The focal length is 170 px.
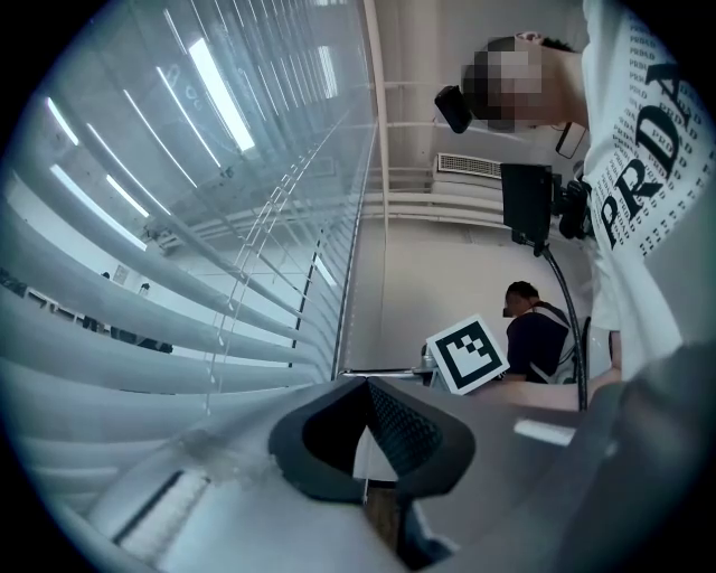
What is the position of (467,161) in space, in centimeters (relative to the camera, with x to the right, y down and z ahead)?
(92.3, -109.4, 111.1)

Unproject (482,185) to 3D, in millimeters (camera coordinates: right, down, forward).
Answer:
(1142, -961, 1225)

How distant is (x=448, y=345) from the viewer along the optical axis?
15.1cm

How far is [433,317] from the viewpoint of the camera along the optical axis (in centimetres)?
128.2

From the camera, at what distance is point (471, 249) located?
151.3cm

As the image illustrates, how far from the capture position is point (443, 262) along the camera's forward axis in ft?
4.855

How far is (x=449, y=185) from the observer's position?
1.274 meters

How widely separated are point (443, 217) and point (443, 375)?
1.640m

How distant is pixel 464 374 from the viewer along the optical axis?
132 mm

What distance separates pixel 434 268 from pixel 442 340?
4.782ft

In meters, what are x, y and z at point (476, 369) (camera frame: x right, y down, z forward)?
(0.107, 0.076, 0.130)

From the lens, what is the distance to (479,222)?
1389mm

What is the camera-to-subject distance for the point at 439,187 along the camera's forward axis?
4.289 ft

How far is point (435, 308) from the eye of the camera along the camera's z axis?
130.9 centimetres
